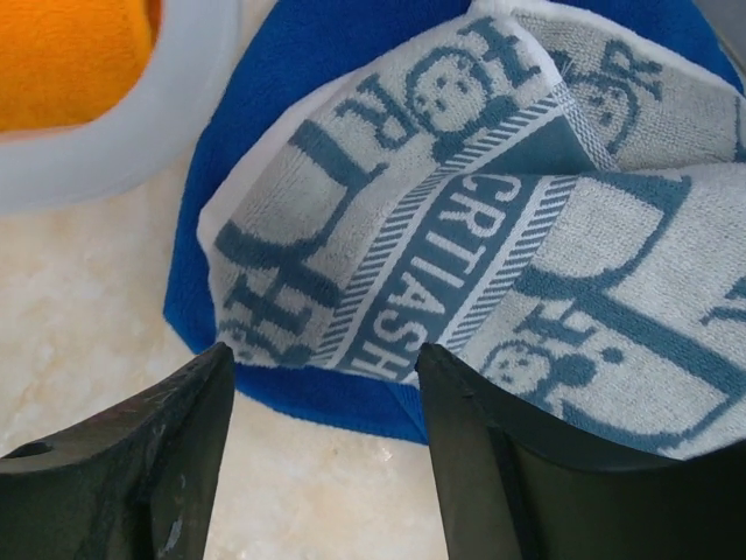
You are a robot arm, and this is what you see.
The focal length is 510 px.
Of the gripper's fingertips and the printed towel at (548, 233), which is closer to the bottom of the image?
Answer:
The gripper's fingertips.
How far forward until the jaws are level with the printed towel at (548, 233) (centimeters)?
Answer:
Approximately 2.8 cm.
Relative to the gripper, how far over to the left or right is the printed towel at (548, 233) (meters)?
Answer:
0.066 m right.
